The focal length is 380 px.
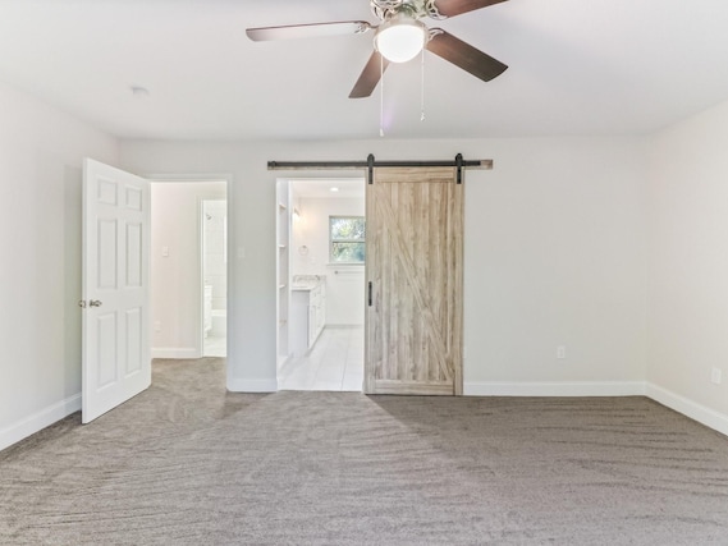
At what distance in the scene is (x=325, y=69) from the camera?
2358 mm

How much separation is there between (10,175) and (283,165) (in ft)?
6.67

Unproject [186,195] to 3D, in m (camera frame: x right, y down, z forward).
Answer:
(-2.32, -1.02, 4.97)

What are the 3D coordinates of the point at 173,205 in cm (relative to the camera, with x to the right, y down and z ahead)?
(-250, -89, 498)

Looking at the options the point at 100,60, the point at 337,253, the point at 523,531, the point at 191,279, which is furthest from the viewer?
the point at 337,253

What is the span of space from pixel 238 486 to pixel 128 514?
54cm

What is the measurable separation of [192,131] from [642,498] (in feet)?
13.7

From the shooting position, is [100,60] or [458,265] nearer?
[100,60]

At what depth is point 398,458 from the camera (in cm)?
250

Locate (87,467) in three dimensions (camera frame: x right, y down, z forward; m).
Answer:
(-1.71, 1.20, 2.34)

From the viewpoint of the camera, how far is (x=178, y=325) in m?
5.01

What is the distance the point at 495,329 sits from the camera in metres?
3.74

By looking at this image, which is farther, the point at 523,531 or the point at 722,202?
the point at 722,202

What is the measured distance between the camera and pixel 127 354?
3492 millimetres

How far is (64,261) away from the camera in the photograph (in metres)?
3.10

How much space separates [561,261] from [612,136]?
1.26 metres

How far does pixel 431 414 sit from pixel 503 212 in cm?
199

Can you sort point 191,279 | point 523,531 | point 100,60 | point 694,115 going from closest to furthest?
point 523,531
point 100,60
point 694,115
point 191,279

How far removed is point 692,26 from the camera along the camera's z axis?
1933 mm

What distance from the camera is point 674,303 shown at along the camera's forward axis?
3379 mm

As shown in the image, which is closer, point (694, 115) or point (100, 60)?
point (100, 60)

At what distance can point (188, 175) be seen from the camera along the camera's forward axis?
12.4ft

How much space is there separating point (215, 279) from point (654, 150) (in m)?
6.43
